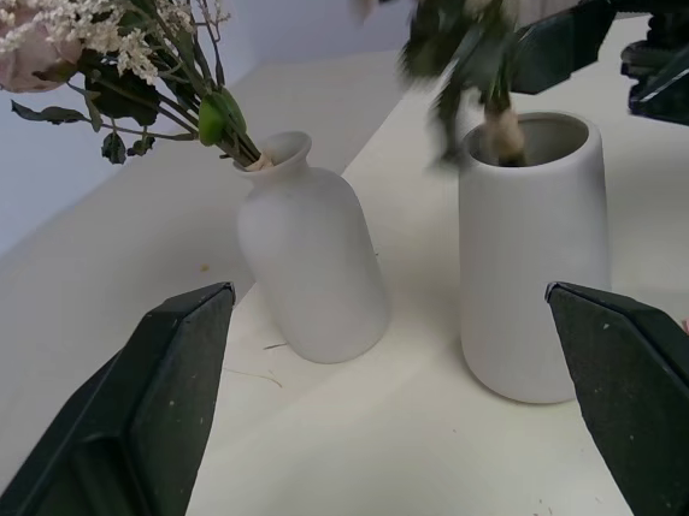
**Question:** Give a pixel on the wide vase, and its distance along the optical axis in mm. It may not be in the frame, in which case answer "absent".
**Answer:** (528, 264), 202 millimeters

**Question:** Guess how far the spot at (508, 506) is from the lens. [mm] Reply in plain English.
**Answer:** In camera coordinates, the spot at (508, 506) has a depth of 224 millimeters.

